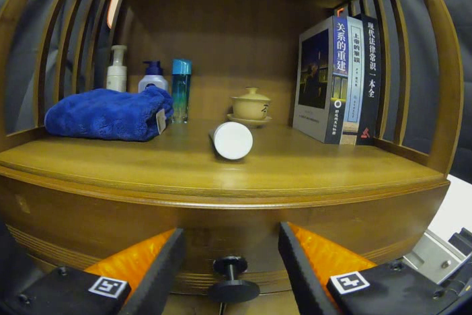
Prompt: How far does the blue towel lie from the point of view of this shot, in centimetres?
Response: about 26.1 centimeters

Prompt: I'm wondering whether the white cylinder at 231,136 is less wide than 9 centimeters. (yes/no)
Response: yes

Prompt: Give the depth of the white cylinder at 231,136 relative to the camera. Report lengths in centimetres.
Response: about 22.1 centimeters

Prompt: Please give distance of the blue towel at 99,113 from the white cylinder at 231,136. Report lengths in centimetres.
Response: about 18.7 centimeters

